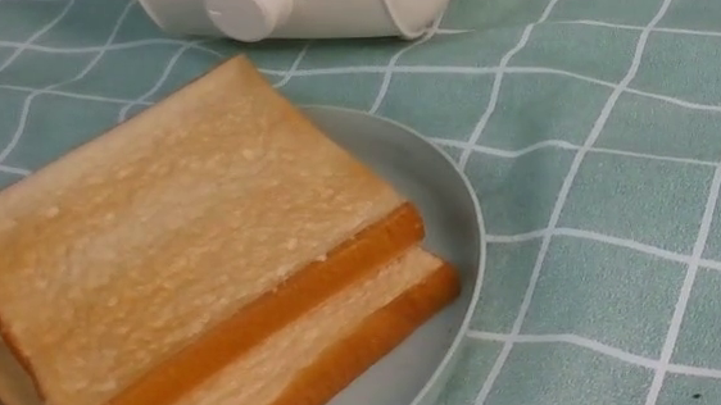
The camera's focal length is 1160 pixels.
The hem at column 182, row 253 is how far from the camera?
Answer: I'd need a view that shows the hem, and this one doesn't.
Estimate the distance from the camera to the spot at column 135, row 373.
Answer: 334 mm.
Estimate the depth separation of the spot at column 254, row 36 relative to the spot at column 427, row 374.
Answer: Around 109 mm deeper.
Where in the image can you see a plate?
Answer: column 434, row 213
